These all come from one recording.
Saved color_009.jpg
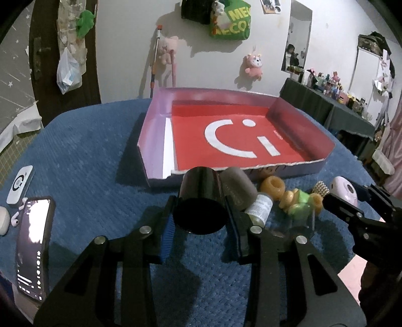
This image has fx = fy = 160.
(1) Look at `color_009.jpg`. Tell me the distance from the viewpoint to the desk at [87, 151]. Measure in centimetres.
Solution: 23.7
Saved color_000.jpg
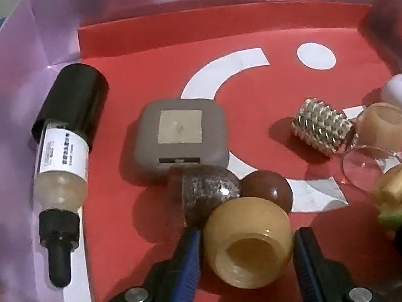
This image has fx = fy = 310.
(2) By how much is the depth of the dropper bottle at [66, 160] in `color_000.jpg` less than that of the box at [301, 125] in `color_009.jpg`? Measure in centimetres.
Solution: 16.0
